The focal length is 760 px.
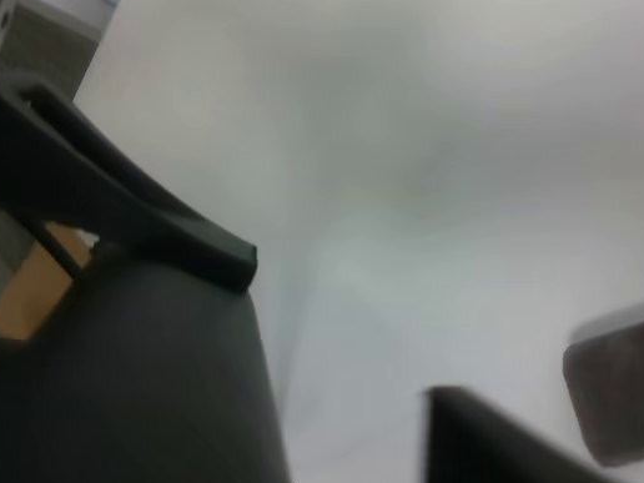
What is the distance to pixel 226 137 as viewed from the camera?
625 mm

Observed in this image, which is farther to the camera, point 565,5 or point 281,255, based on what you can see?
point 281,255

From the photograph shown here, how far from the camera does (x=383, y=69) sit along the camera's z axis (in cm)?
52.3

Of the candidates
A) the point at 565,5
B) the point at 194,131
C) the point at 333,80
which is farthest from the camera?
the point at 194,131

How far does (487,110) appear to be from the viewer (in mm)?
455

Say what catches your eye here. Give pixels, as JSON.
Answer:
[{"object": "blurred dark mass", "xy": [129, 403]}]

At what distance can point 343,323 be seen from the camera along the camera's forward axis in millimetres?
503

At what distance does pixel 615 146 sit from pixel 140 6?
0.513 m

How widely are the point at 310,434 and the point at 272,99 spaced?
25.6 centimetres

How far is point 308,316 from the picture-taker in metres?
0.529

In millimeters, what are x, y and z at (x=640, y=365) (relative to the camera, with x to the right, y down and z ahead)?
(148, 57, 352)

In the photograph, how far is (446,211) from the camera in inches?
18.12

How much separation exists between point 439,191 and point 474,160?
0.095 feet

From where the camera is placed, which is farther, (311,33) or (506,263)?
(311,33)

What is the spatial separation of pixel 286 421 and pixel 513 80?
266mm

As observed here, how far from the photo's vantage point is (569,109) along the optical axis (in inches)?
16.42

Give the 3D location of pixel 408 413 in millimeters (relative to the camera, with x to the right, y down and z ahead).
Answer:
(51, 101, 447)

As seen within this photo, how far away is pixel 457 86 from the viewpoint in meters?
0.475
